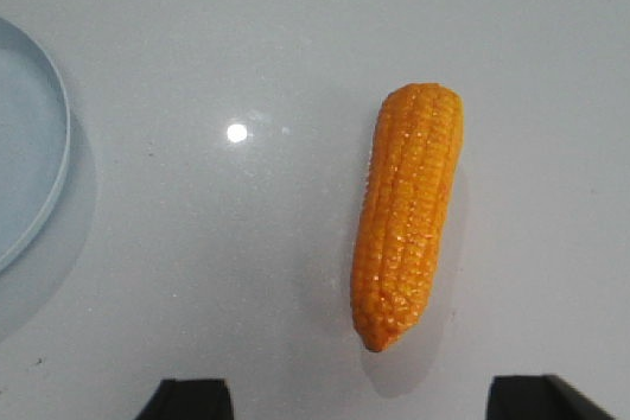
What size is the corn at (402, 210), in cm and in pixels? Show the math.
True size ≈ 13.2 cm
Edge pixels: (374, 350), (429, 84)
Size in pixels = √((429 − 374)² + (350 − 84)²) = 272 px
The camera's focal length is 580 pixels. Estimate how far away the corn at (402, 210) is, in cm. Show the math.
Depth = focal length × true size / size in pixels = 580 × 13.2 / 272 = 28.1 cm
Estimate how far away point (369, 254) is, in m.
0.268
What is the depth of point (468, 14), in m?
0.359
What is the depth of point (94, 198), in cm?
31.0
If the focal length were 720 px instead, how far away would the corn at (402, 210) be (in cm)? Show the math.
Depth = focal length × true size / size in pixels = 720 × 13.2 / 272 = 34.9 cm
